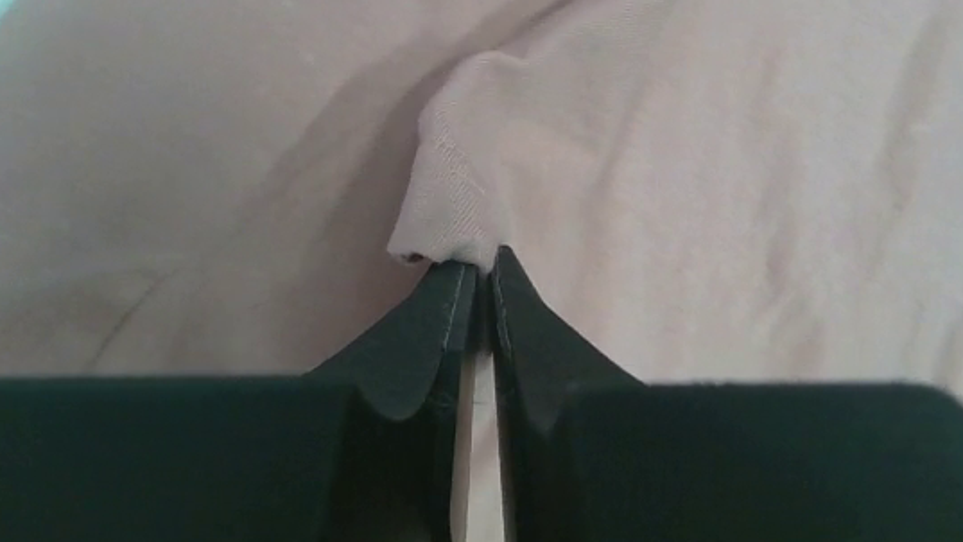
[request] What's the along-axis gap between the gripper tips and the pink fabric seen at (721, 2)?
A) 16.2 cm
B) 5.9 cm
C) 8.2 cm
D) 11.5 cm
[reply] C
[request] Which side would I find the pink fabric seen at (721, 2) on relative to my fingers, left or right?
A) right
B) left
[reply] A
